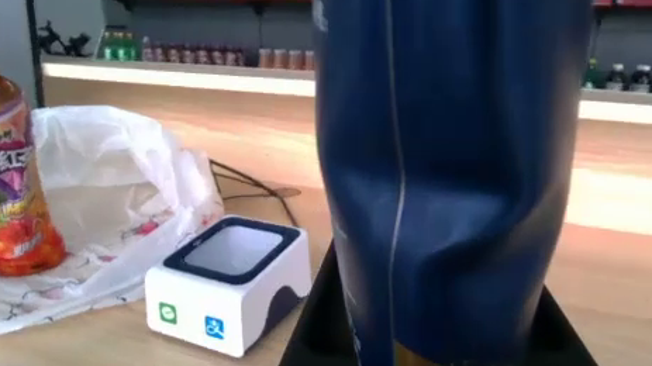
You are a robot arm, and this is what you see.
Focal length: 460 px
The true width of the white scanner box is 134 mm.
